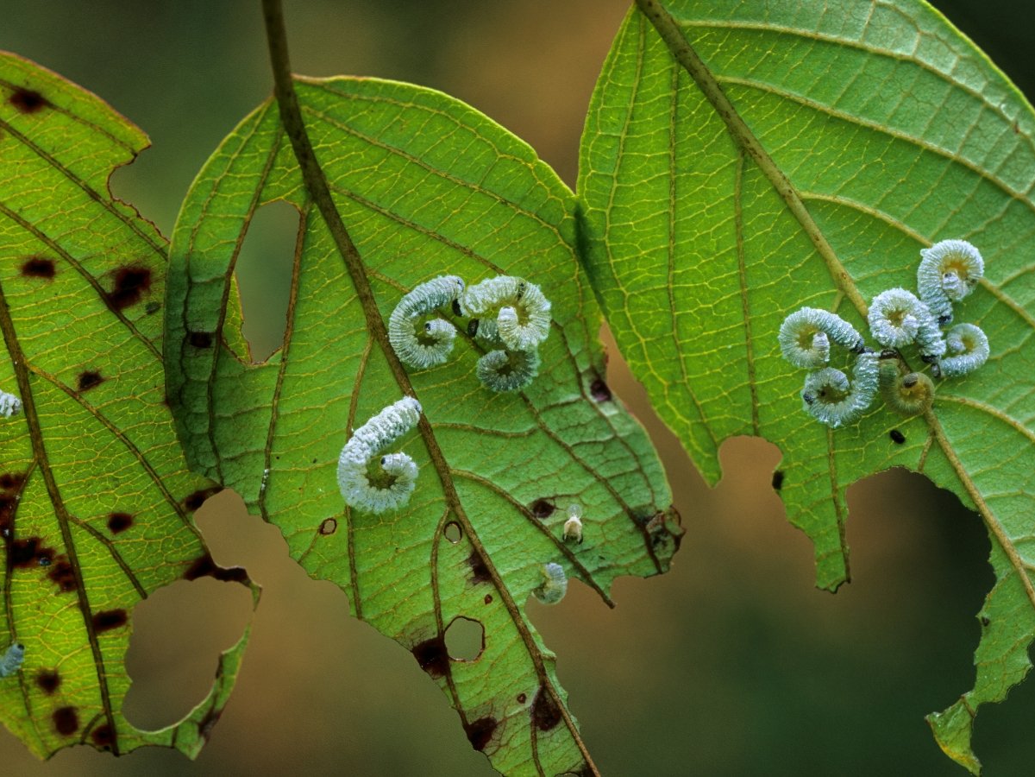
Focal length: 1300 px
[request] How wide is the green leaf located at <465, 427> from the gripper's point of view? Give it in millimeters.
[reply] Roughly 56 millimeters.
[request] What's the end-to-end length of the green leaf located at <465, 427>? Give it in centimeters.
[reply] It's 10.0 centimeters long.
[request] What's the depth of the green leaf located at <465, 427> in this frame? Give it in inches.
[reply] It's roughly 6.9 inches from the lens.
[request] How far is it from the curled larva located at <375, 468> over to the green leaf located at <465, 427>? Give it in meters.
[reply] Looks like 0.013 meters.
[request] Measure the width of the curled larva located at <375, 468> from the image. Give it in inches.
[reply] Around 0.4 inches, I'd say.
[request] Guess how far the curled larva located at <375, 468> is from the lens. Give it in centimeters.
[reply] 17.2 centimeters from the camera.
